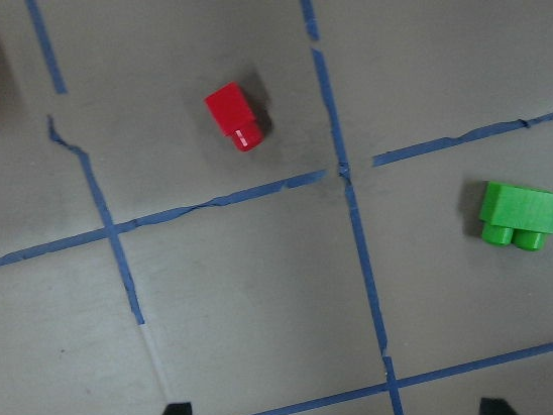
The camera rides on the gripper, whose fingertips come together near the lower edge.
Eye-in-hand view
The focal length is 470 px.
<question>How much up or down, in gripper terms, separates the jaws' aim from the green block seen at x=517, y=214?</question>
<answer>53 mm up.</answer>
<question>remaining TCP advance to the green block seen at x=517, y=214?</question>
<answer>278 mm.</answer>
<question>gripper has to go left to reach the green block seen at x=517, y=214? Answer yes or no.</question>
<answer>No.</answer>
